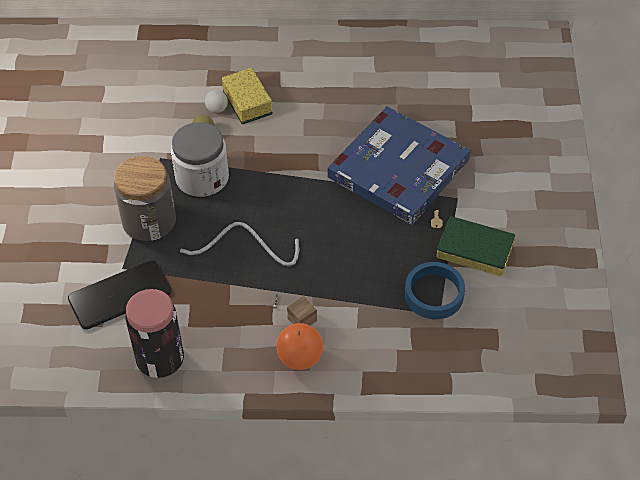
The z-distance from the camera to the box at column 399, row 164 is 6.7 ft.
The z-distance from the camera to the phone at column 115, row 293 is 6.3 ft.
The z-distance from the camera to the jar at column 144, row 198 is 6.3 ft.
